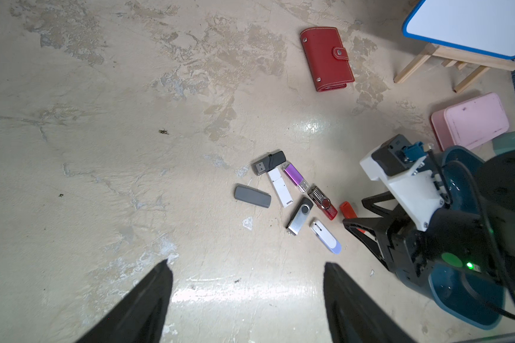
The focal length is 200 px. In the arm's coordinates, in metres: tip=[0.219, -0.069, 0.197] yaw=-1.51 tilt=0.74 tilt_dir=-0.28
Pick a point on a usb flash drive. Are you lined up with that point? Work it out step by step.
Usb flash drive: pixel (289, 169)
Where the gripper would land if lowered vertically: (211, 231)
Offset right in the image ≈ 0.115 m
Offset up in the image ≈ 0.084 m
Image right, in the arm's axes = (cos(yaw), sin(yaw)) = (cos(-1.51), sin(-1.51)) = (0.061, -0.998)
Image up, in the arm's axes = (-sin(yaw), cos(yaw)) = (0.998, 0.061)
Move = offset right × image right + offset up × image up = 0.115 × (0.061, -0.998) + 0.084 × (0.998, 0.061) = (0.091, -0.110) m
Goal = tip + move = (0.219, -0.069) + (0.091, -0.110) = (0.310, -0.179) m
Length of the move = √(0.091² + (-0.110)²) = 0.143 m
Lined up (within 0.02 m)? 0.143 ≥ 0.02, so no
